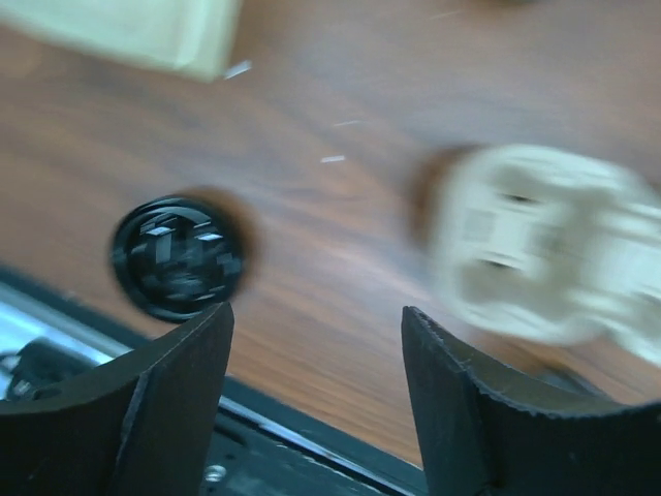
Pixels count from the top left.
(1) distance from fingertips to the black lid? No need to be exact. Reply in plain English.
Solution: approx 0.19 metres
